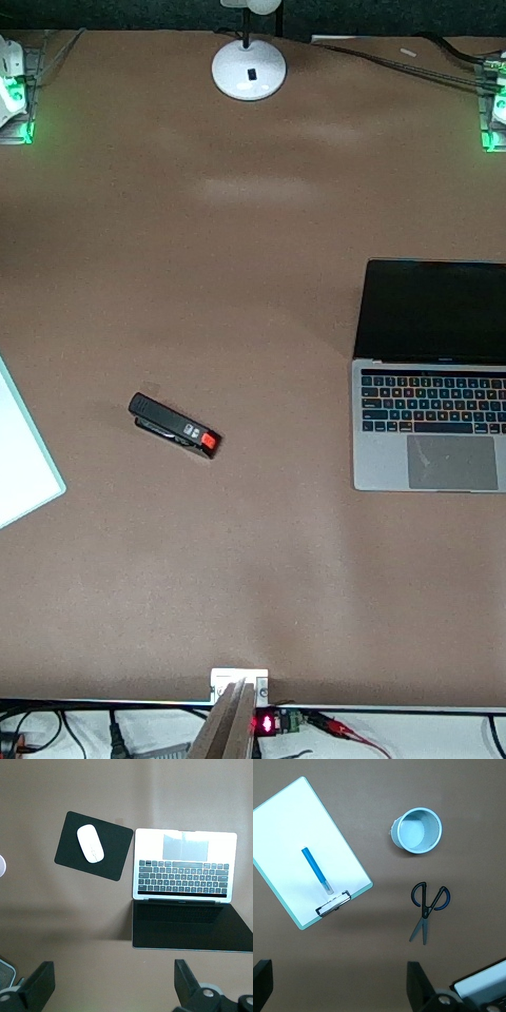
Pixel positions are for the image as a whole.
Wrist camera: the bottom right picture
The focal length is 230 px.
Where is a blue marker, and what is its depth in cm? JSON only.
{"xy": [315, 870], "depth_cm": 55.0}
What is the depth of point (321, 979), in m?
0.613
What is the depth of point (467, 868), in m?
0.564
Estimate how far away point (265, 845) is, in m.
0.557
